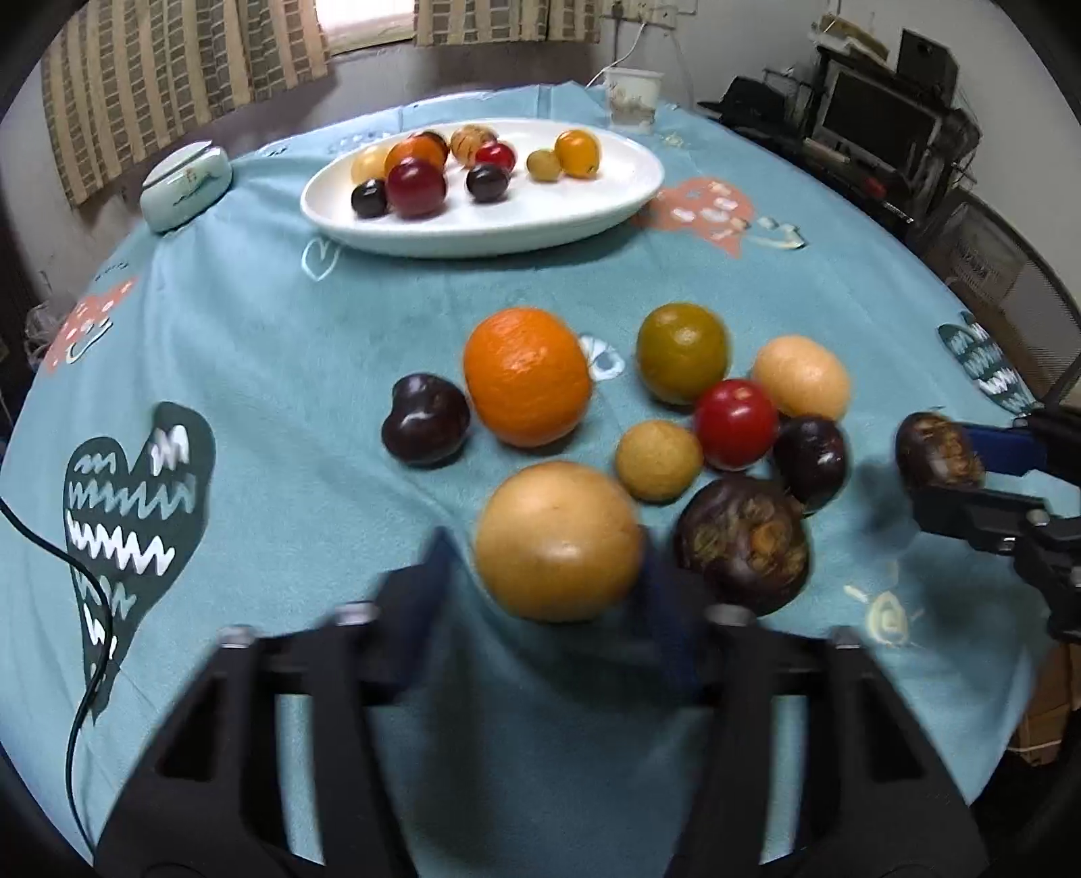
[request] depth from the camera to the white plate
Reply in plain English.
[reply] 183 mm or so.
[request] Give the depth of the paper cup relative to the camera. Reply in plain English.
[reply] Its depth is about 346 mm.
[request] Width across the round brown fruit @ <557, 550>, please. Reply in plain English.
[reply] About 43 mm.
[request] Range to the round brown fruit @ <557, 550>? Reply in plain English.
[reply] 94 mm, roughly.
